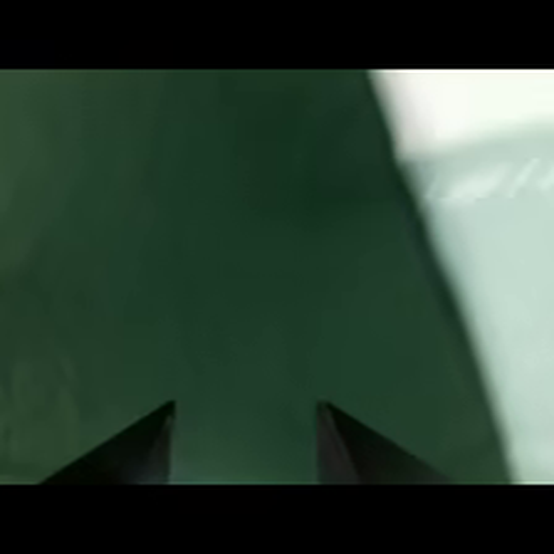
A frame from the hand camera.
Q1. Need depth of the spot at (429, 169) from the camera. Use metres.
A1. Roughly 0.234 metres.

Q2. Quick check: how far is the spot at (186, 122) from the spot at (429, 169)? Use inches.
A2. Close to 4.5 inches.

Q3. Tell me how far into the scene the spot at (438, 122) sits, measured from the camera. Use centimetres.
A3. Roughly 22.8 centimetres.

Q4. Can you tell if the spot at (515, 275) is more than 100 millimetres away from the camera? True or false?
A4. True.

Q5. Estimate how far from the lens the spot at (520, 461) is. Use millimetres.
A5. Close to 241 millimetres.

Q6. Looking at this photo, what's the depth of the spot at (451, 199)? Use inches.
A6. That's 9.1 inches.

